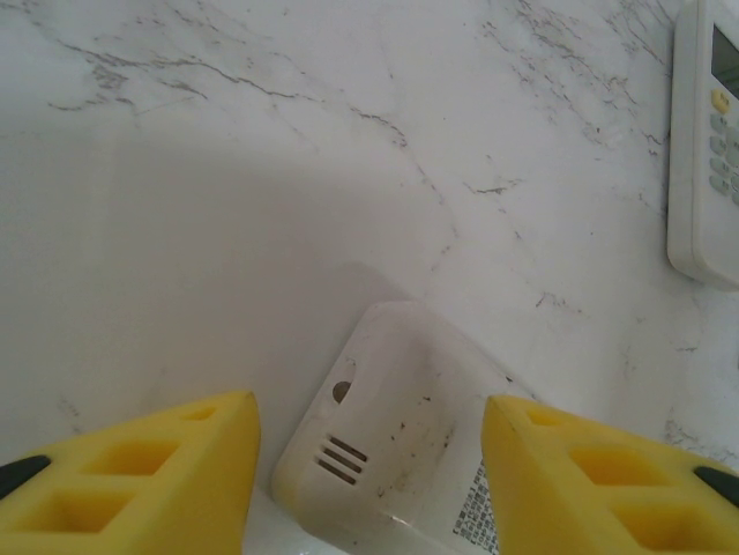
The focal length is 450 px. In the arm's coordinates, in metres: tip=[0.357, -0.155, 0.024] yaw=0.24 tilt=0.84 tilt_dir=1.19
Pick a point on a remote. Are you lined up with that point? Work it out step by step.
Remote: pixel (381, 382)
Spot straight below the gripper: (372, 416)
Error right in the image ≈ 0.002 m
Error up in the image ≈ 0.008 m
Image right, in the arm's axes = (cos(yaw), sin(yaw)) = (cos(0.24), sin(0.24)) = (0.971, 0.238)
Image up, in the arm's axes = (-sin(yaw), cos(yaw)) = (-0.238, 0.971)
Move = error right × image right + error up × image up = 0.002 × (0.971, 0.238) + 0.008 × (-0.238, 0.971) = (0.000, 0.008) m
New position = tip + move = (0.357, -0.155) + (0.000, 0.008) = (0.357, -0.147) m
Distance to move = √(0.000² + 0.008²) = 0.008 m
Lined up (within 0.02 m)? 0.008 < 0.02, so yes
